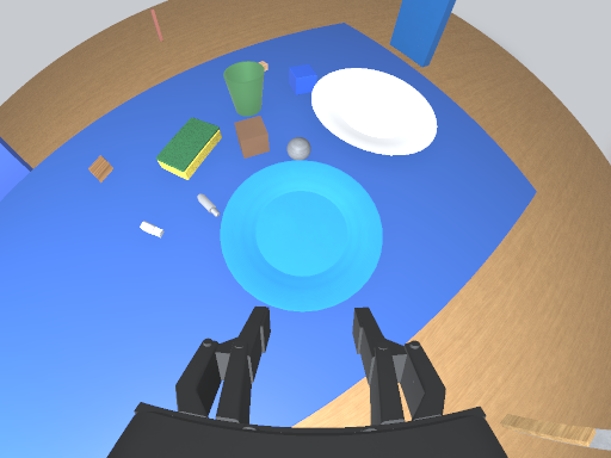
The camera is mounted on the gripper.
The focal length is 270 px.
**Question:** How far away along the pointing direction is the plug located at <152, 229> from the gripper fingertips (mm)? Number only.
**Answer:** 221

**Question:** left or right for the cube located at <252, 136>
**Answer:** left

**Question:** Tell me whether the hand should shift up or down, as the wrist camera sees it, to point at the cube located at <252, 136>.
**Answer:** up

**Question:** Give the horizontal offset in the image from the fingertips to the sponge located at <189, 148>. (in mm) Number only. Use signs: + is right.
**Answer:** -207

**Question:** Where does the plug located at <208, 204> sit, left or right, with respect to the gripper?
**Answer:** left

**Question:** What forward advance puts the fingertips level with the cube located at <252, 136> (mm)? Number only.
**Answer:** 290

